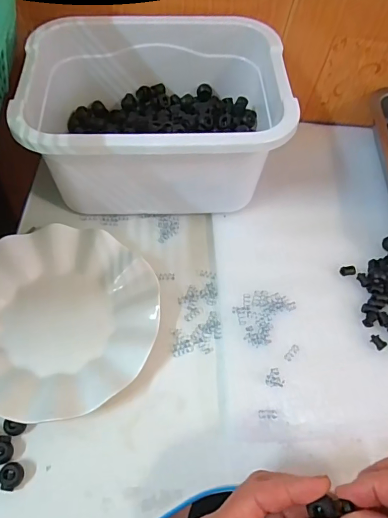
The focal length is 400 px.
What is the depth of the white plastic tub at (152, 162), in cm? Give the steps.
Edge pixels: (5, 114), (299, 114)
Physical size ≈ 30.7 cm
Size in pixels = 299 - 5 = 294 px
Depth = focal length * physical size / size in pixels = 400 * 30.7 / 294 = 41.8 cm
